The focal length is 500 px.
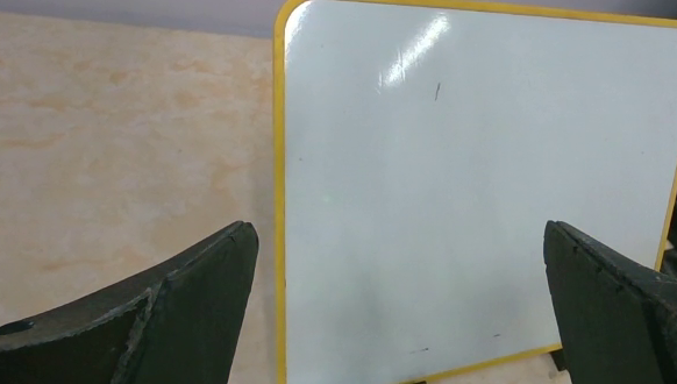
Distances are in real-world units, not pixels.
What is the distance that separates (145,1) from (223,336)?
0.566 m

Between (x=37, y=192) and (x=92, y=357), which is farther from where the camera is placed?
(x=37, y=192)

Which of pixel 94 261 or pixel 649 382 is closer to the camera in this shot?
pixel 649 382

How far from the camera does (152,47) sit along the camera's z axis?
23.19 inches

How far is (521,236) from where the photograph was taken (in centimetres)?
37.4

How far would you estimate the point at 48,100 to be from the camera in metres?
0.516

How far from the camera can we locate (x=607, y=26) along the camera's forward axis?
334 millimetres

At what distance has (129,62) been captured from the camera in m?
0.569

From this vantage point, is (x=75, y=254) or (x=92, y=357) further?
(x=75, y=254)

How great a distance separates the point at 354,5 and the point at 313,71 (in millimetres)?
44

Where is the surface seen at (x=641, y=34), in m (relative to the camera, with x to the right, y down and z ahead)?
(0.225, -0.117, 0.344)

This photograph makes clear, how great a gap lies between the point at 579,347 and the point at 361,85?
21.4 centimetres

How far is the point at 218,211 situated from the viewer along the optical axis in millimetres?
477

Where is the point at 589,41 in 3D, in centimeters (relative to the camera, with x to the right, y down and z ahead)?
(17.8, -10.7, 33.4)

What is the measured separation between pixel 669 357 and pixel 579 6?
71.2cm

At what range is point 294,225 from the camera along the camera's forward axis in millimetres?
311

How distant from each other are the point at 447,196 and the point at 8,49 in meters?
0.482

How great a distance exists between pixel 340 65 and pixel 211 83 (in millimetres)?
319

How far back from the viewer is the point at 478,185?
1.145 feet

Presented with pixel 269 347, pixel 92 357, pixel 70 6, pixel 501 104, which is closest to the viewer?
pixel 92 357

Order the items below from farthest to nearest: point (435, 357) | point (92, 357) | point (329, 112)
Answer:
point (435, 357)
point (329, 112)
point (92, 357)

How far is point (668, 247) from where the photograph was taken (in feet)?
1.787

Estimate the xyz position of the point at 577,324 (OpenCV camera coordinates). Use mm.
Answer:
(57, 32, 116)
